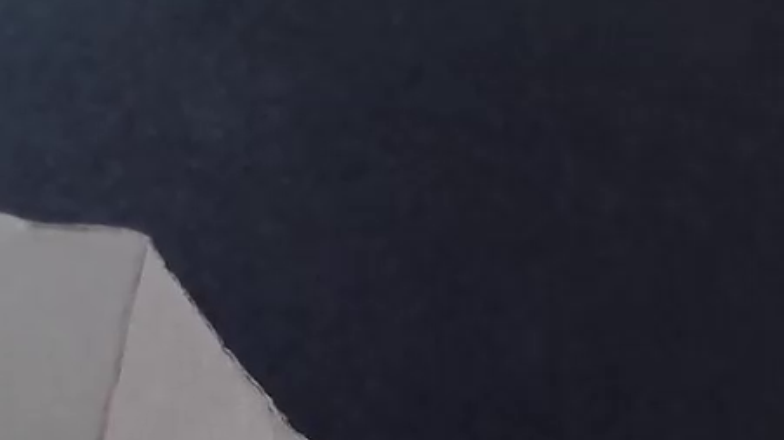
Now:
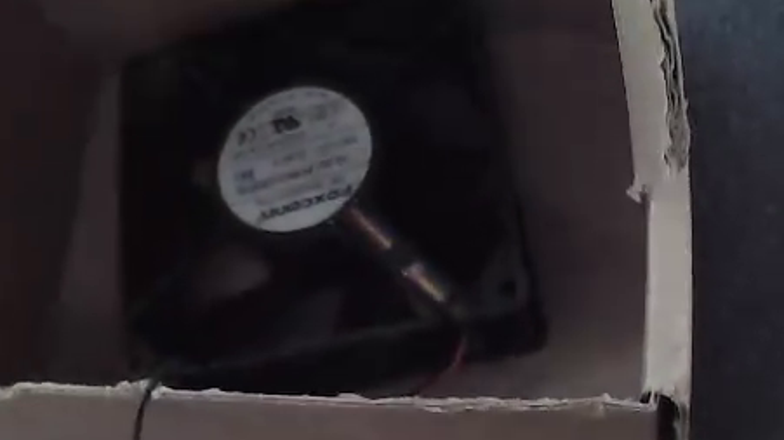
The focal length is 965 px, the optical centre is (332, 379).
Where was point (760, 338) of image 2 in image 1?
out of view
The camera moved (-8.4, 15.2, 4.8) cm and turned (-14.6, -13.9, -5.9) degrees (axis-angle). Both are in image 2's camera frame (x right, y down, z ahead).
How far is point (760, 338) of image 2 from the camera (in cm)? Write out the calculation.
In image 1: out of view, so can't triangulate
Depth: about 20.6 cm
